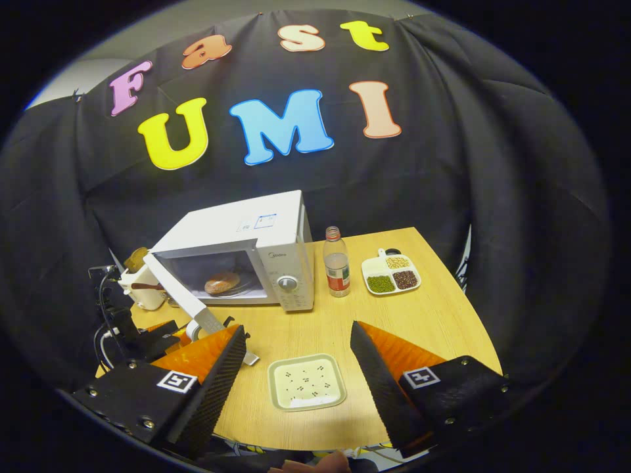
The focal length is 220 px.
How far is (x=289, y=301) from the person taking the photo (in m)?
0.488

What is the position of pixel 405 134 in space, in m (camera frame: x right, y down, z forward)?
(0.351, -0.436, 0.659)

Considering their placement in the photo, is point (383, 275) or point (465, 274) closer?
point (383, 275)

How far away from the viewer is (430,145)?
670 mm

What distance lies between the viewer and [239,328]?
13.2 centimetres

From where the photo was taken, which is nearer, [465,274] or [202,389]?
[202,389]

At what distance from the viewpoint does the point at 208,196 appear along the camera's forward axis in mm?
730

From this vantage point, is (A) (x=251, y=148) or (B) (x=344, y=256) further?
(A) (x=251, y=148)

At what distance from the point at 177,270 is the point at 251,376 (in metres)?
0.402

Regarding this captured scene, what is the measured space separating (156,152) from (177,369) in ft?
2.939

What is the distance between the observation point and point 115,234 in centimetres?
71.2

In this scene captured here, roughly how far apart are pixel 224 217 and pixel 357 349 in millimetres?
523

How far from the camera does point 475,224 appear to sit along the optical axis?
2.008 feet

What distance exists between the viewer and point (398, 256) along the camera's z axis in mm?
612

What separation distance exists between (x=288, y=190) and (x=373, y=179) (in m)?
0.318

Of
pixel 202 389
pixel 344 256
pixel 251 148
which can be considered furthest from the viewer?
pixel 251 148

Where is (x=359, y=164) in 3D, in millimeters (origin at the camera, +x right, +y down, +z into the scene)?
(165, -295, 715)

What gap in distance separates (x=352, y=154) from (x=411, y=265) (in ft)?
1.531

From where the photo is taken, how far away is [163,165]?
0.632 metres

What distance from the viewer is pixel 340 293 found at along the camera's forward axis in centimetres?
53.4

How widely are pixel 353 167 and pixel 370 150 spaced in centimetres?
10.0

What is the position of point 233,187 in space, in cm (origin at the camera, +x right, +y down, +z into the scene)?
(-30.5, -21.1, 72.8)

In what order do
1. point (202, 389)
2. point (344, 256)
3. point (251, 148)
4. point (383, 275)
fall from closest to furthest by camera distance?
1. point (202, 389)
2. point (344, 256)
3. point (383, 275)
4. point (251, 148)
